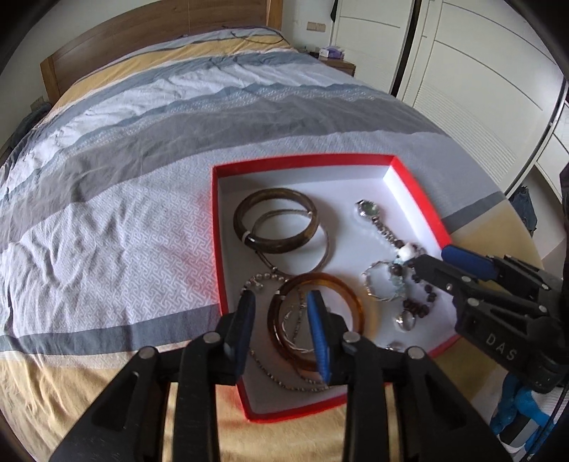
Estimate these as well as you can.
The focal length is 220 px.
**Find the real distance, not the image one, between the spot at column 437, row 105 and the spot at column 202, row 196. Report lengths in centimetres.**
129 cm.

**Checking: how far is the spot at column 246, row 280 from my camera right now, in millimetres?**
169 mm.

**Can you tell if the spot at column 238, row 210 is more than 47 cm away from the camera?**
Nope.

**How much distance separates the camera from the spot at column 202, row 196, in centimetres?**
21 cm.

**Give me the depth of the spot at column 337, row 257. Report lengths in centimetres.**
19 cm.

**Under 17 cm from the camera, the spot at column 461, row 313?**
Yep.

